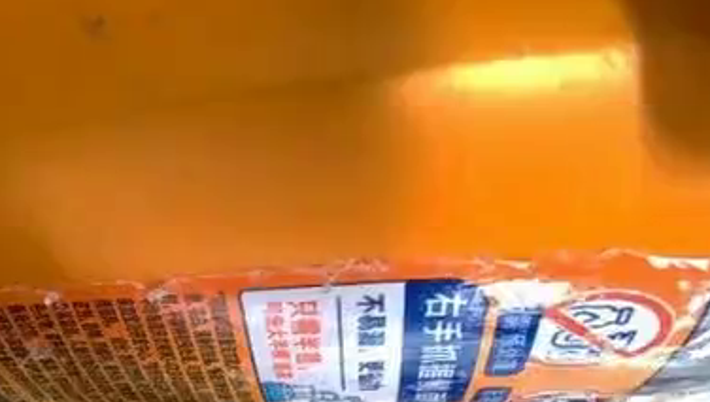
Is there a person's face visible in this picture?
No, there is no person's face in view.
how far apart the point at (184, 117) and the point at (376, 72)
about 0.018 m
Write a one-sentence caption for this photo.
A close-up of a blurry orange surface above orange packaging printed with Chinese text.
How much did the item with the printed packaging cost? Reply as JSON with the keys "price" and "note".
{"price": null, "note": "The photo can't show what the item cost."}
